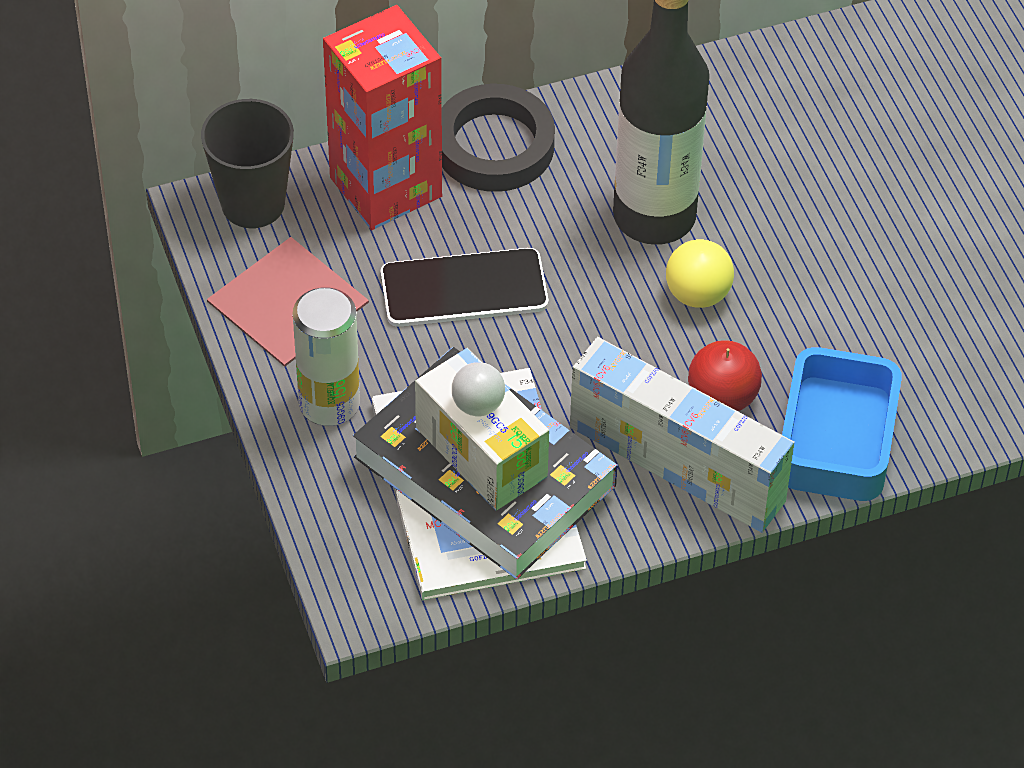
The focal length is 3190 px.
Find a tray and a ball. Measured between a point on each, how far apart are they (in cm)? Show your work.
Tray: pixel (841, 422), depth ~ 275.4 cm
Ball: pixel (478, 389), depth ~ 258.2 cm
Difference across the image ~ 31.3 cm
Depth difference = 275.4 - 258.2 = 17.2 cm
Distance = sqrt(difference across the image**2 + depth difference**2) = sqrt(31.3**2 + 17.2**2) = 35.7 cm
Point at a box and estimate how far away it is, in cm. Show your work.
Pixel: (384, 116)
Opposite edges: (327, 120), (441, 115)
Size in pixels = sqrt((441 - 327)**2 + (120 - 115)**2) = 114 px
Physical size ~ 10.6 cm
Depth = focal length * physical size / size in pixels = 3190 * 10.6 / 114 = 296.6 cm
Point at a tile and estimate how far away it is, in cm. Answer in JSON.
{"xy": [276, 295], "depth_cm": 282.7}
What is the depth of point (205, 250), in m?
2.86
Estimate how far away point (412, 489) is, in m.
2.67
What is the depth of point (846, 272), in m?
2.86
